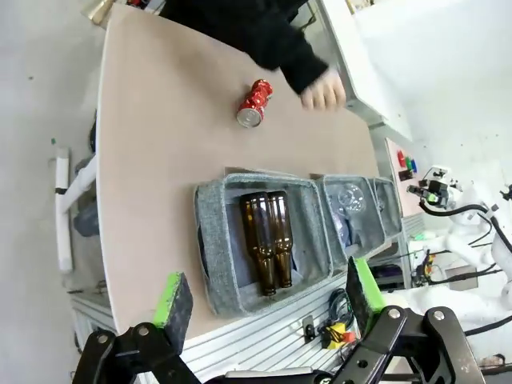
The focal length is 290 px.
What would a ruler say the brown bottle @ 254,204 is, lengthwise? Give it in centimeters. 19.9
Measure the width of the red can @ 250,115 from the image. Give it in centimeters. 4.5
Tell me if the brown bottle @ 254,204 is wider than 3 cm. yes
